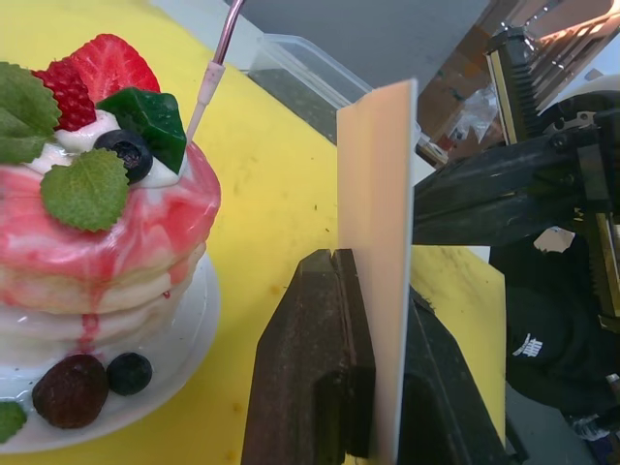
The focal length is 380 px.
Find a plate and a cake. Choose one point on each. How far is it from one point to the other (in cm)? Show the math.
Plate: at (177, 351), depth ≈ 13.1 cm
Cake: at (110, 201), depth ≈ 8.2 cm
Difference in the image plane ≈ 4.8 cm
Depth difference = 13.1 - 8.2 = 4.9 cm
Total distance = √(difference in the image plane² + depth difference²) = √(4.8² + 4.9²) = 6.9 cm
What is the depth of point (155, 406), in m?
0.12
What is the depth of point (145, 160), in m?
0.09
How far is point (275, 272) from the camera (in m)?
0.20
